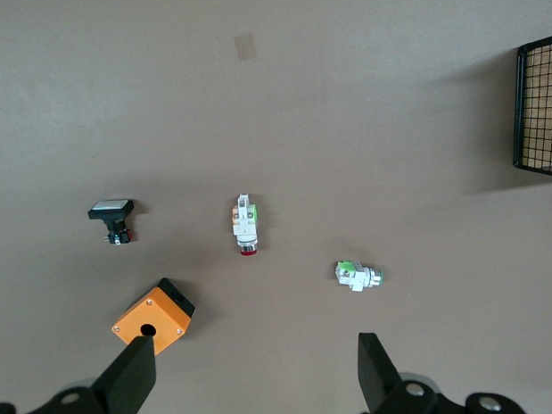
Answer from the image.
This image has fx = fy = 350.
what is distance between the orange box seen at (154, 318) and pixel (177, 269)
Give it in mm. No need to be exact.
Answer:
Roughly 80 mm.
